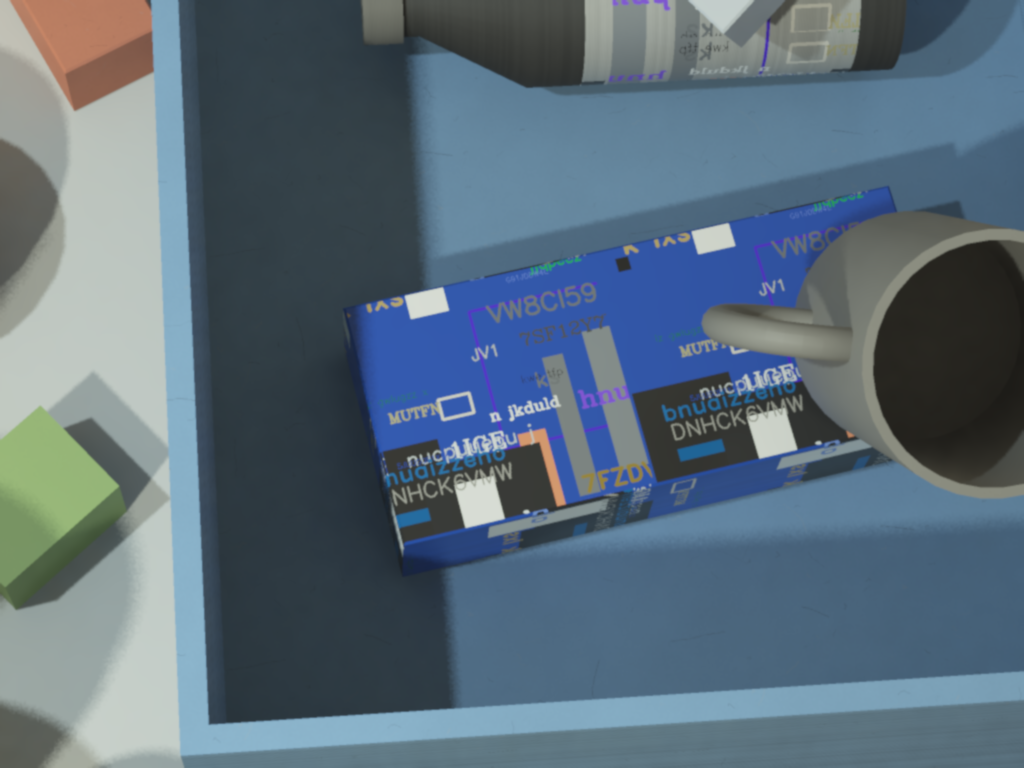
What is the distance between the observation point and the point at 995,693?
76.5 cm

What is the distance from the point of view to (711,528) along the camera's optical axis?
89.9 centimetres

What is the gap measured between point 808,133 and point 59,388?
0.266 m

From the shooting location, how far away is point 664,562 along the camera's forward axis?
2.934 ft

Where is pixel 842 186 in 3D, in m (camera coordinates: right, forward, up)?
(0.112, 0.940, 0.067)

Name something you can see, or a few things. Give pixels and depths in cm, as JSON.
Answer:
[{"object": "box", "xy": [593, 389], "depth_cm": 87.2}, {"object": "mug", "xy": [920, 349], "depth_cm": 86.5}]

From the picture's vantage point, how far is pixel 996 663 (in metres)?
0.888

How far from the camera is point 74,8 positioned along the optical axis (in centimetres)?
91.8

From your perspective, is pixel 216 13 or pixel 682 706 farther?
pixel 216 13

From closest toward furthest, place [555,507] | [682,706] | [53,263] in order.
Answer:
1. [682,706]
2. [555,507]
3. [53,263]

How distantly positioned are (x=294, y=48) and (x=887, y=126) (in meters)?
0.204

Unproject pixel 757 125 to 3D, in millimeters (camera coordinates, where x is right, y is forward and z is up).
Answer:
(83, 946, 88)

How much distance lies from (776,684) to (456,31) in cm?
23.5

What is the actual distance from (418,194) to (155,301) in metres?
0.095

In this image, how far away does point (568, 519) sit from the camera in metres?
0.874

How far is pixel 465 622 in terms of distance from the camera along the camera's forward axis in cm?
88.5

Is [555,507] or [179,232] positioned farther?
[555,507]

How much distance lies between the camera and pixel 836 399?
812 millimetres
